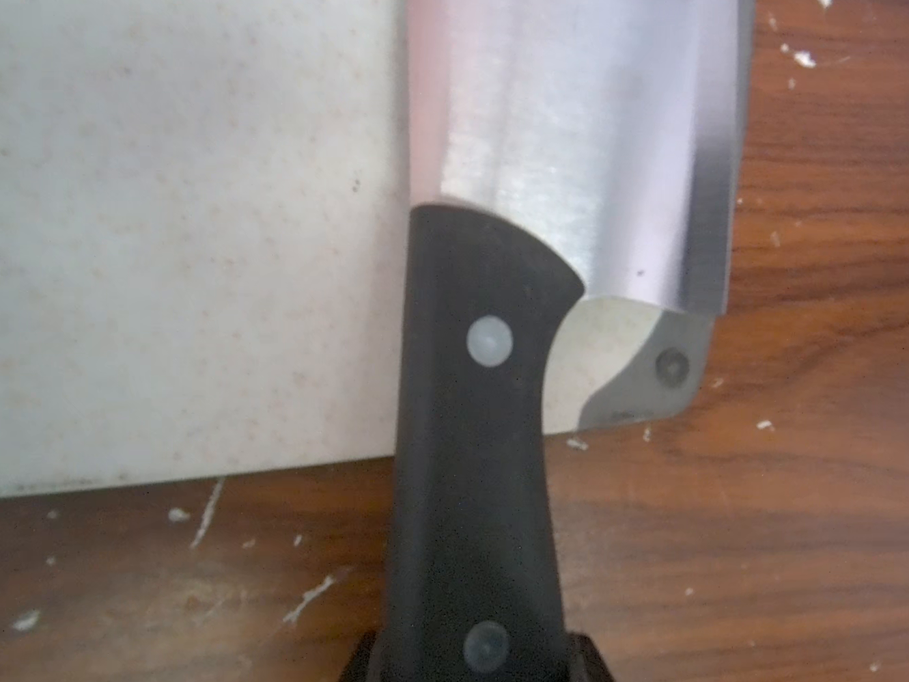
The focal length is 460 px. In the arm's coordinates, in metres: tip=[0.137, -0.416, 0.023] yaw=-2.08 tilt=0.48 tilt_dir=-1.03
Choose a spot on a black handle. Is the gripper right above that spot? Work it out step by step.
Black handle: at (476, 643)
Going straight down, the gripper lands at: (479, 637)
Gap right in the image ≈ -0.004 m
Gap up in the image ≈ 0.010 m
Image right, in the arm's axes = (cos(yaw), sin(yaw)) = (cos(-2.08), sin(-2.08)) = (-0.487, -0.873)
Image up, in the arm's axes = (-sin(yaw), cos(yaw)) = (0.873, -0.487)
Move = gap right × image right + gap up × image up = -0.004 × (-0.487, -0.873) + 0.010 × (0.873, -0.487) = (0.011, -0.001) m
New position = tip + move = (0.137, -0.416) + (0.011, -0.001) = (0.148, -0.417) m
Distance to move = √(0.011² + (-0.001)²) = 0.011 m
Lined up (within 0.02 m)? 0.011 < 0.02, so yes
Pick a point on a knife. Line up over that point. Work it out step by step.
Knife: at (576, 45)
Going straight down, the gripper lands at: (479, 637)
Gap right in the image ≈ 0.022 m
Gap up in the image ≈ 0.114 m
Image right, in the arm's axes = (cos(yaw), sin(yaw)) = (cos(-2.08), sin(-2.08)) = (-0.487, -0.873)
Image up, in the arm's axes = (-sin(yaw), cos(yaw)) = (0.873, -0.487)
Move = gap right × image right + gap up × image up = 0.022 × (-0.487, -0.873) + 0.114 × (0.873, -0.487) = (0.089, -0.075) m
New position = tip + move = (0.137, -0.416) + (0.089, -0.075) = (0.226, -0.491) m
Distance to move = √(0.089² + (-0.075)²) = 0.116 m
Already lined up (within 0.02 m)? 0.116 ≥ 0.02, so no
